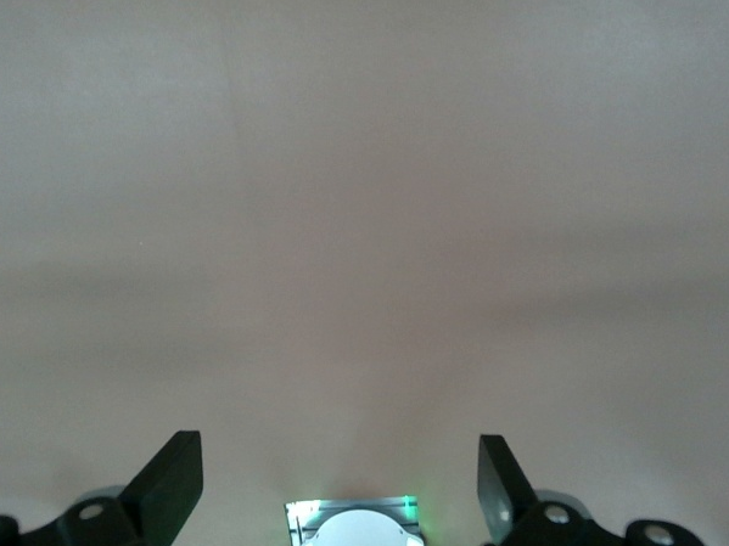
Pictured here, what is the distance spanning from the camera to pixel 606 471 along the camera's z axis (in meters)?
0.666

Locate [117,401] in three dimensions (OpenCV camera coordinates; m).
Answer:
(-0.347, 0.182, 0.666)

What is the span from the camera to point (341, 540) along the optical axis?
65.4 centimetres

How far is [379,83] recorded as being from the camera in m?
0.529

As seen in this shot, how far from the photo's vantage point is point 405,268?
23.25 inches

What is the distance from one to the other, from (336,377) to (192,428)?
22.4cm

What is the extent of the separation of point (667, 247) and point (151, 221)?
2.095ft

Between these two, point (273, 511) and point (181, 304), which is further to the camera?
point (273, 511)

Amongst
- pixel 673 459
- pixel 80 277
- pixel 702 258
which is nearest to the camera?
pixel 702 258

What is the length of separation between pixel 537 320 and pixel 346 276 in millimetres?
253

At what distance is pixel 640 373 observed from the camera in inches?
24.38

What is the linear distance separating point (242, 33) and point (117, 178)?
22.9 centimetres

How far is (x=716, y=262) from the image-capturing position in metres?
0.570

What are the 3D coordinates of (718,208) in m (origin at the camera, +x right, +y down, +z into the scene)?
(0.426, -0.078, 0.551)

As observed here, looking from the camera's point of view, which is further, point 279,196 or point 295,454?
point 295,454

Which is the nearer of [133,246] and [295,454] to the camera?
[133,246]

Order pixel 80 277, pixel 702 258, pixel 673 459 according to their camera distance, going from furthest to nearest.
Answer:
pixel 673 459
pixel 80 277
pixel 702 258

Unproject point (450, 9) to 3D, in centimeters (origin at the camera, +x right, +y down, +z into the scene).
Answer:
(9.3, -28.5, 50.3)

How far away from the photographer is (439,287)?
59.6 cm

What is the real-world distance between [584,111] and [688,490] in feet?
1.862

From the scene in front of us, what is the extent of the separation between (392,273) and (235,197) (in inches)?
8.39

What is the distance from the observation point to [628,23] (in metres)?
0.499

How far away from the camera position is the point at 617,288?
586 millimetres
